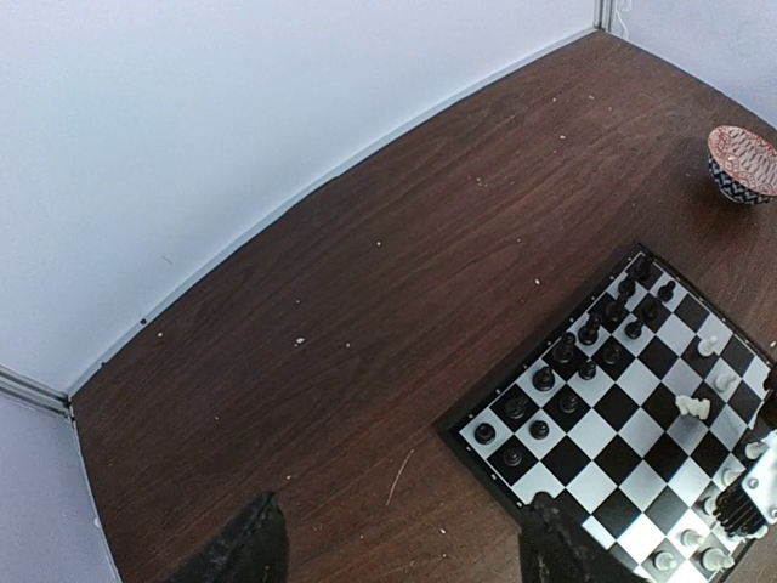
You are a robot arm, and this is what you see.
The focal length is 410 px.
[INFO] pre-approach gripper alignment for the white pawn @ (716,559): Right 26cm, down 19cm.
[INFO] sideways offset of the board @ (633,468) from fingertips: Right 19cm.
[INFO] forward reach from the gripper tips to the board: 14cm.
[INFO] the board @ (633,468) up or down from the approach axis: Down.
